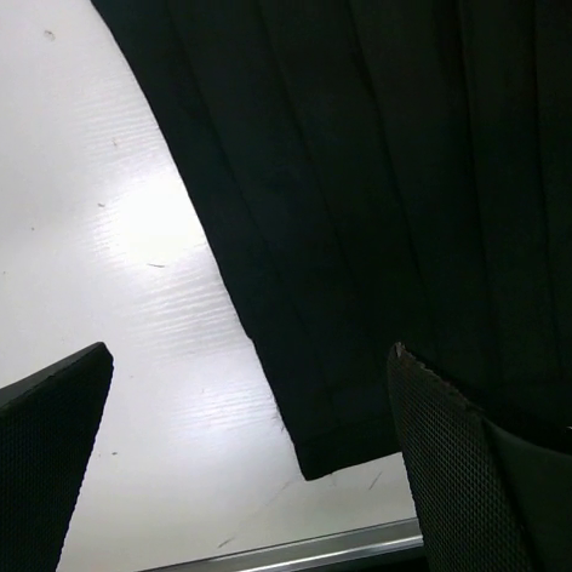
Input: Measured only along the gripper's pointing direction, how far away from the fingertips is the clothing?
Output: The clothing is 6.9 inches ahead.
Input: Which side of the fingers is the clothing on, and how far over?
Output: It comes to 4.1 inches right.
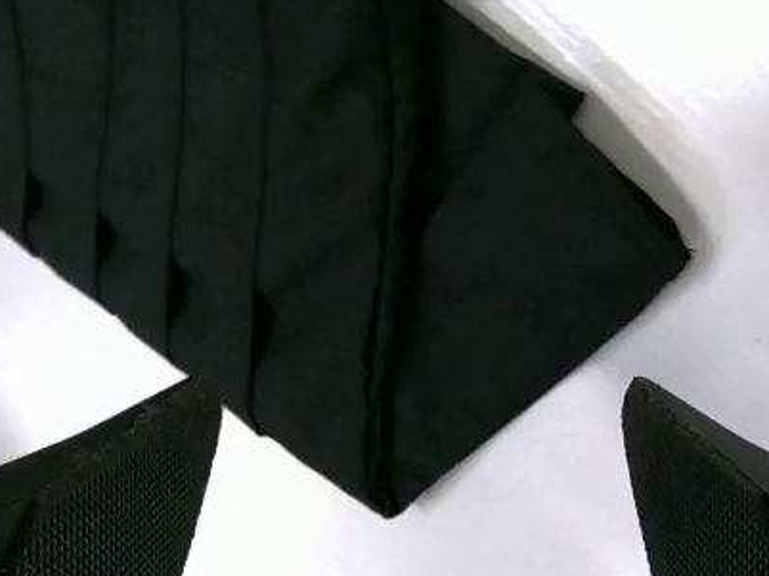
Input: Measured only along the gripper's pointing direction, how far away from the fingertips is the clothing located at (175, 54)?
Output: The clothing is 6.1 inches ahead.
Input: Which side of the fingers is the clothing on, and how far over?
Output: It comes to 3.7 inches left.
